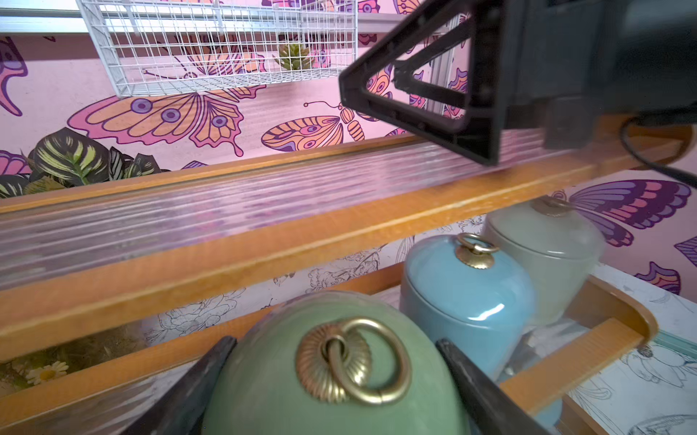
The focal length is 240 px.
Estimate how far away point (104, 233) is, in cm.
10.1
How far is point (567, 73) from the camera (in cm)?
8.2
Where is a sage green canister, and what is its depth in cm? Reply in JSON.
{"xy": [263, 384], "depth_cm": 6.6}
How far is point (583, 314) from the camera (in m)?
0.22
